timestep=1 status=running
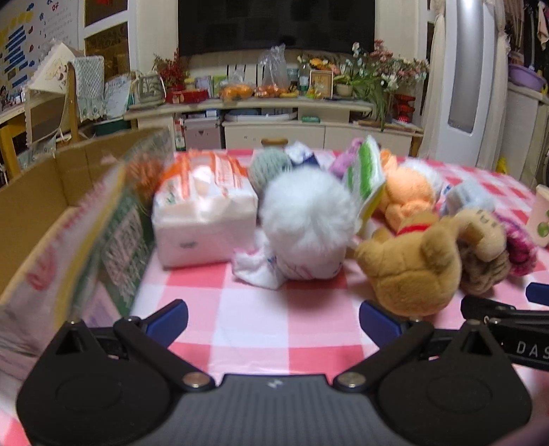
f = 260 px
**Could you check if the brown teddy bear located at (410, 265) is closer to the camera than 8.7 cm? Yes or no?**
no

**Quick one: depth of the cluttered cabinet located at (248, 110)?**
approx. 137.2 cm

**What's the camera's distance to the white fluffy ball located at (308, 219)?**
approx. 17.1 cm

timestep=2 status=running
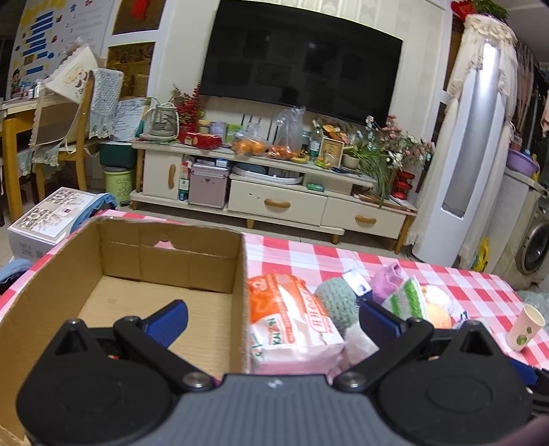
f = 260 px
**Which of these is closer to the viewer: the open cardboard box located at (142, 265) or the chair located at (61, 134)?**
the open cardboard box

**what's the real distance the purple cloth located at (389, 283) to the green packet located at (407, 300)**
approx. 6.6 cm

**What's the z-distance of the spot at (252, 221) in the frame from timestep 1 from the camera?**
approx. 22.6 cm

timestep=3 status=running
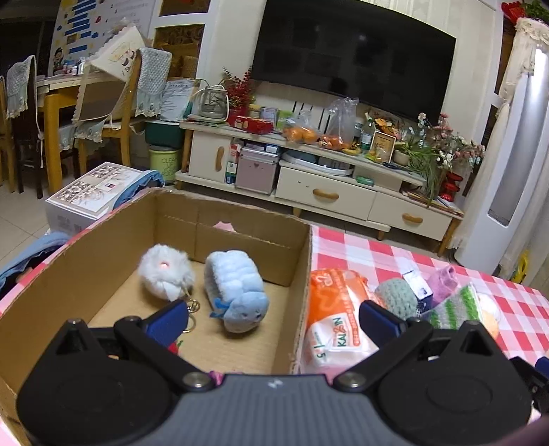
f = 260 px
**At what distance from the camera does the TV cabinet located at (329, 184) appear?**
approx. 138.9 cm

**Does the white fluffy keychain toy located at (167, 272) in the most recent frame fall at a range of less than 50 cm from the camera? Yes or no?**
yes

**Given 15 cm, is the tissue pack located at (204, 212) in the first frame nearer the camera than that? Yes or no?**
no

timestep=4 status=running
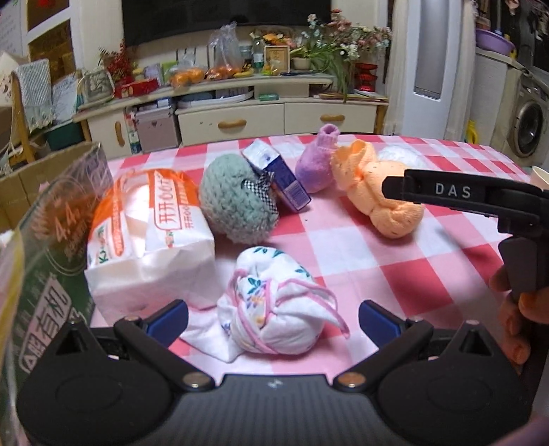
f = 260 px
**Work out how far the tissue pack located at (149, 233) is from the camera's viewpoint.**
approx. 15.3 cm

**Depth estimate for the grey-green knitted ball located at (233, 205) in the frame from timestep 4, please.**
approx. 19.7 cm

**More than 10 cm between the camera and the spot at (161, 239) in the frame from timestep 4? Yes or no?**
yes

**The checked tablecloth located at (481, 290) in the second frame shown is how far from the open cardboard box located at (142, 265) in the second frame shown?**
approx. 76.5 cm

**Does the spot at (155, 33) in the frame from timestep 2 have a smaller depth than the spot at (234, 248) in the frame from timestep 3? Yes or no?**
no

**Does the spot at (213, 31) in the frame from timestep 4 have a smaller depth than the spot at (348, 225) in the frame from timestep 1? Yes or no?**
no

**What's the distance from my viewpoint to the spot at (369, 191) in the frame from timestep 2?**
approx. 153.0 cm

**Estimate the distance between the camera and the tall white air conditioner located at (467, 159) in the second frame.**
approx. 123.8 cm

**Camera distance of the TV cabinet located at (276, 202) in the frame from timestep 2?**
approx. 145.7 cm

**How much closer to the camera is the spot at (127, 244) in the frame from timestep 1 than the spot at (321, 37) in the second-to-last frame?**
106.6 cm

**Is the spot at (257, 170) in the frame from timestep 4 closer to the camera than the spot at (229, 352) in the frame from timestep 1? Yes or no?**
no

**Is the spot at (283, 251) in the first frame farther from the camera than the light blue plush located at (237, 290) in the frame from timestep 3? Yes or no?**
no

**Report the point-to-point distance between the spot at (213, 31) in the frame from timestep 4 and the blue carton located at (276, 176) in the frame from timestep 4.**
approx. 147.0 cm

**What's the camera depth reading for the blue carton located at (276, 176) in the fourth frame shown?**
approx. 23.9 cm

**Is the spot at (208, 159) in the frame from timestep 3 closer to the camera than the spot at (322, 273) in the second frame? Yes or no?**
no

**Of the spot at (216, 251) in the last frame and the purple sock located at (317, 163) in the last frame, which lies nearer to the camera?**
the spot at (216, 251) in the last frame

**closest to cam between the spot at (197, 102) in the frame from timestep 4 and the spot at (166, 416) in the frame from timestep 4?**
the spot at (166, 416) in the frame from timestep 4

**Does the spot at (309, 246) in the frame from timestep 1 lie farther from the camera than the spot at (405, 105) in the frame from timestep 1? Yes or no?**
no

